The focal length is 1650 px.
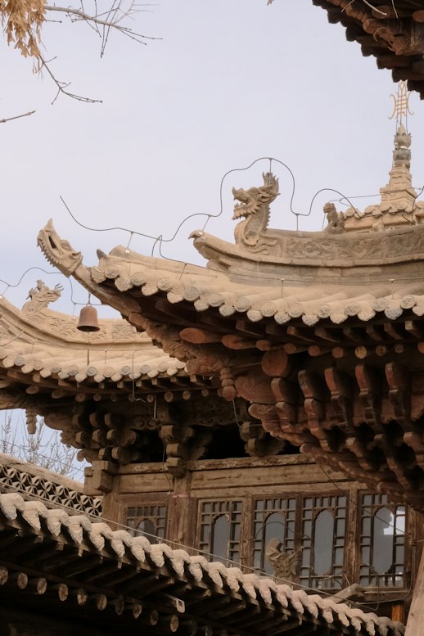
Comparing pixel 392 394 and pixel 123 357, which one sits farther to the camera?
pixel 123 357

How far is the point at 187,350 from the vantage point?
10763 mm

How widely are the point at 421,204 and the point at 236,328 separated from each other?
25.9 feet

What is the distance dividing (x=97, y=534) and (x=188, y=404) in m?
5.92

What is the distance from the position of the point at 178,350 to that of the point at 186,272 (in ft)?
2.53

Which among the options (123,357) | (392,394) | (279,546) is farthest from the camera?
(123,357)

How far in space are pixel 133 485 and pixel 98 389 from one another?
0.99m

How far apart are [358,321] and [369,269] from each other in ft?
6.22

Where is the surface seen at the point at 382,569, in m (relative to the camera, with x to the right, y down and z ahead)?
(1.38, 2.03, 13.43)

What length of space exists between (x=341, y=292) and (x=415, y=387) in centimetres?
124

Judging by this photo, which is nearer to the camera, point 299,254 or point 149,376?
point 299,254

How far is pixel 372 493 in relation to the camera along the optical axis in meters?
13.8

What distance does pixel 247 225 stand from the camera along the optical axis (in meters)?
12.1

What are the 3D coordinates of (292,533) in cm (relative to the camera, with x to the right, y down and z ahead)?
(68, 181, 1395)

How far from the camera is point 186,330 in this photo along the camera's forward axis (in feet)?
34.7

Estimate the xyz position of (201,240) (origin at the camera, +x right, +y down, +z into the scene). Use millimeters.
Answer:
(-74, -560, 11892)

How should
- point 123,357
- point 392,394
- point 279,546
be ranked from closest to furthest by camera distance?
point 392,394 < point 279,546 < point 123,357

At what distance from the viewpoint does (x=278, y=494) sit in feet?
46.5

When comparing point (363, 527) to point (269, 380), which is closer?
point (269, 380)

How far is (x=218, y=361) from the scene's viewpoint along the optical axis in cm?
1074

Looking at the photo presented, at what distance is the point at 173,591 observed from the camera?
9.87 m

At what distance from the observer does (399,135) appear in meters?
22.3

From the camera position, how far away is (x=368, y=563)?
1350 cm
